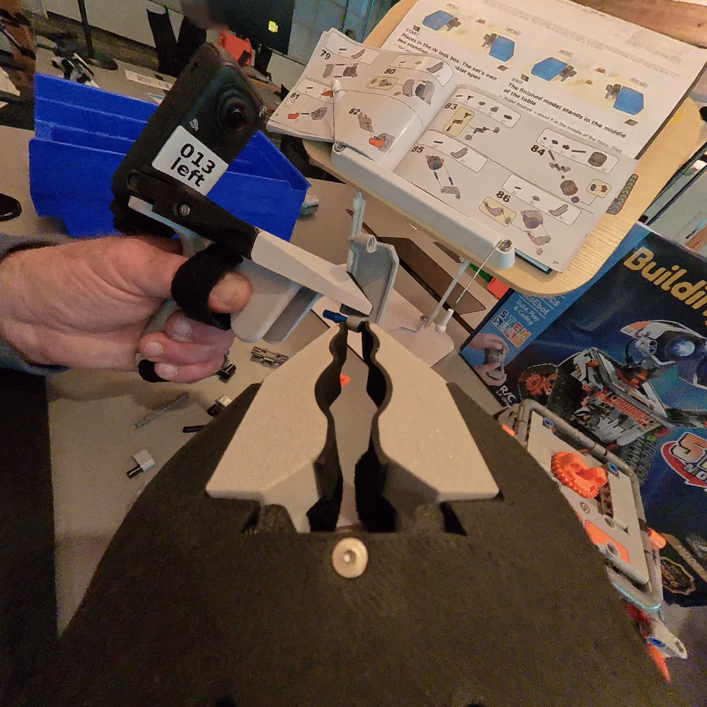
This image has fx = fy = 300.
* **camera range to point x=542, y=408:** 0.218 metres.
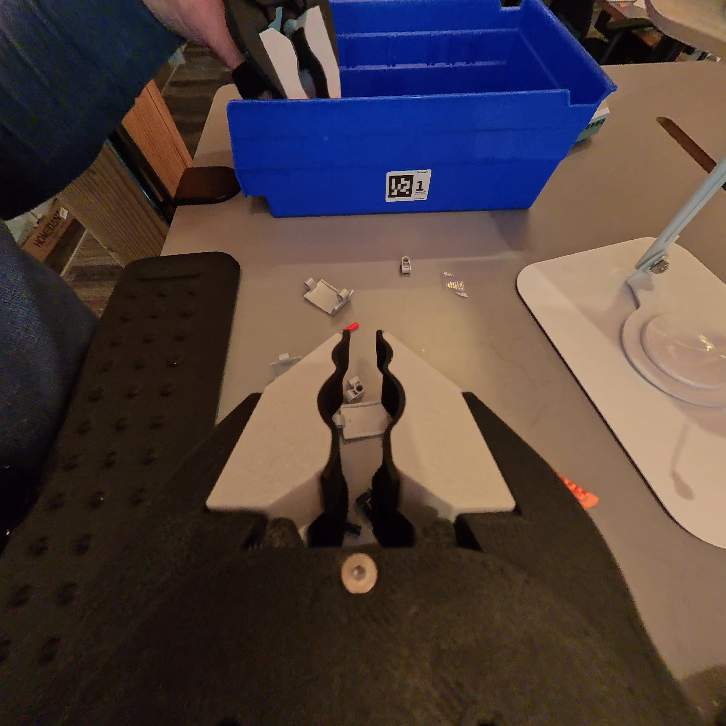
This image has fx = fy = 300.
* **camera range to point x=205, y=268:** 0.253 metres.
